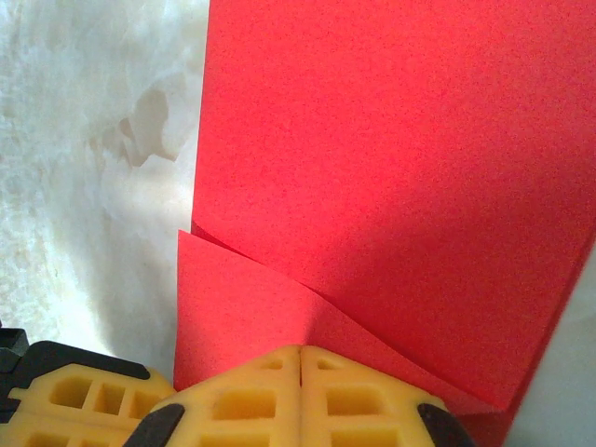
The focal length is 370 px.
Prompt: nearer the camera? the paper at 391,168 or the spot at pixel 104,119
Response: The paper at 391,168.

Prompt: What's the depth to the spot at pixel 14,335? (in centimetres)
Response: 14.9 centimetres.

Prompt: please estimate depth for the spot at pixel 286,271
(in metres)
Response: 0.097 metres.

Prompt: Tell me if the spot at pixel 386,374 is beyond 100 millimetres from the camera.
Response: No.

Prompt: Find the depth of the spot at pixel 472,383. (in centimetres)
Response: 6.8 centimetres.

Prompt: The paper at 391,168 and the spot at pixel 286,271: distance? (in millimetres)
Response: 39 millimetres.

